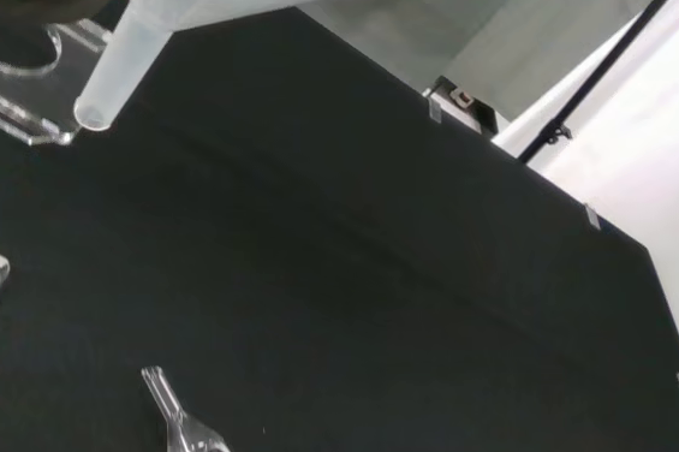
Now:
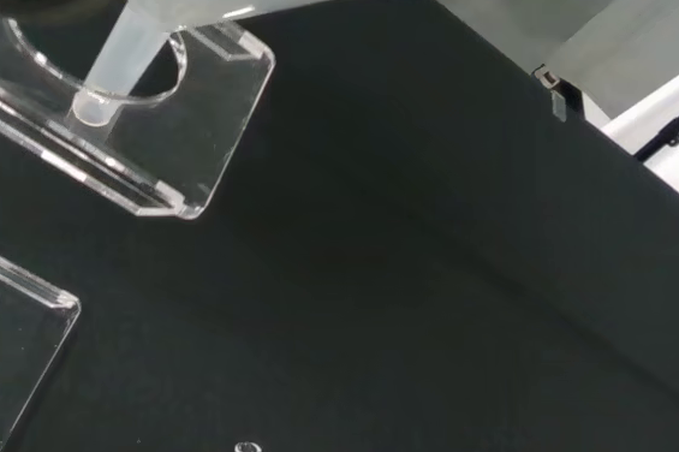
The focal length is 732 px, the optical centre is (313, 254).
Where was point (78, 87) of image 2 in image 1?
out of view
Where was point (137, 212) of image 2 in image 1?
[29, 142]
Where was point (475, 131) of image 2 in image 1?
[355, 131]
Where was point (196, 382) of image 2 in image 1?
[109, 324]
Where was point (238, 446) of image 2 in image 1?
[144, 369]
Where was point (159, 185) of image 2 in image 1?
[43, 122]
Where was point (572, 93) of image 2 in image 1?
[485, 111]
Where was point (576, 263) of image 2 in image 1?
[447, 237]
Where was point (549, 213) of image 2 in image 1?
[423, 196]
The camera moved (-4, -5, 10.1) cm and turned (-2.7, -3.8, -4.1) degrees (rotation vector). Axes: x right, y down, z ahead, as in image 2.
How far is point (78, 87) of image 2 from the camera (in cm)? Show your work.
In image 1: out of view, so can't triangulate
Depth ≈ 16.6 cm
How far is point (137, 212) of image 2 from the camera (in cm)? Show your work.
In image 1: (29, 142)
Lens distortion: small
With the camera's turn undone = (29, 142) rotated by (2.7, 3.8, 4.1) degrees = (91, 91)
Parallax in y = 91 - 212 = -121 px
Pixels from centre = 91 - 254 = -163 px
Depth = (focal length * move down - pixels from centre * move ahead) / parallax = (732 * (-5) - (-163) * 10.1) / (-121) = (-3660 - (-1646.3)) / (-121) = -2013.7 / (-121) = 16.6 cm
